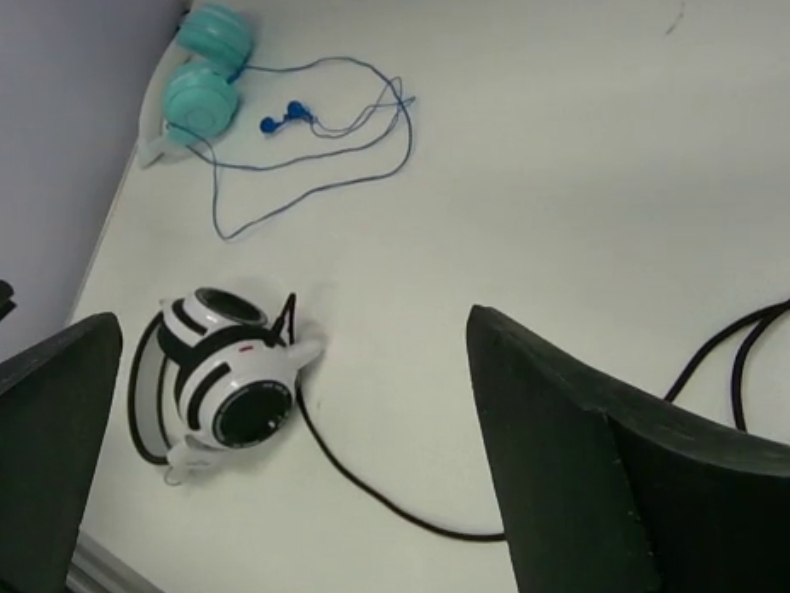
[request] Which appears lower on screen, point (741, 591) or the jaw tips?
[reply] Point (741, 591).
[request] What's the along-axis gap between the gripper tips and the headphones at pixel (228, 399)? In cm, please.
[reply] 14.4 cm.
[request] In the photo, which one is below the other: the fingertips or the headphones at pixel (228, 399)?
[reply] The headphones at pixel (228, 399).
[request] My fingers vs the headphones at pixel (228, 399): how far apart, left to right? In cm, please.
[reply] Left 5.8 cm.
